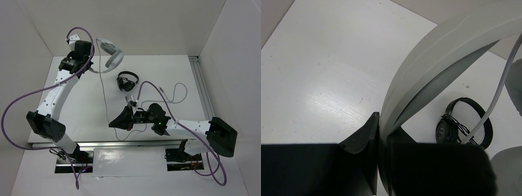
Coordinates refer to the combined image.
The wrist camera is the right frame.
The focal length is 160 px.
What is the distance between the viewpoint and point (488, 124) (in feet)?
1.50

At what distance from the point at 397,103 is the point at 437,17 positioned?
18.99 inches

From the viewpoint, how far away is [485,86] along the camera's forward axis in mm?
495

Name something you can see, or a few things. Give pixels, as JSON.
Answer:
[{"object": "band", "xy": [383, 133]}, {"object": "grey ear cup", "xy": [517, 87]}]

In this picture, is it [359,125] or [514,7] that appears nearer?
[514,7]

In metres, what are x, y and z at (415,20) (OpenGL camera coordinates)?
(0.076, 0.247, -0.500)

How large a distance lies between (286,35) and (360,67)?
22.7 cm

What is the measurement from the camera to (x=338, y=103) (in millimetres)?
436

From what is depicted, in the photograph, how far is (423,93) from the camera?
91 millimetres

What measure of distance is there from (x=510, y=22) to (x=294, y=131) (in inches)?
18.65

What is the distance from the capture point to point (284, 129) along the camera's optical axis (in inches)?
16.18

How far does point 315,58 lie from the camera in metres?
0.45

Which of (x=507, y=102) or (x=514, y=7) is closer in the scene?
(x=514, y=7)

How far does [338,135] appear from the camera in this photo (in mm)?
424

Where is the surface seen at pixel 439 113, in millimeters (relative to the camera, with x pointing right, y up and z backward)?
(140, -39, -465)

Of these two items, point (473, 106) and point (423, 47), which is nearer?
point (423, 47)

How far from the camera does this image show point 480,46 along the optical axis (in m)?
0.07

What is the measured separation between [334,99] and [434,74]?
0.40 meters
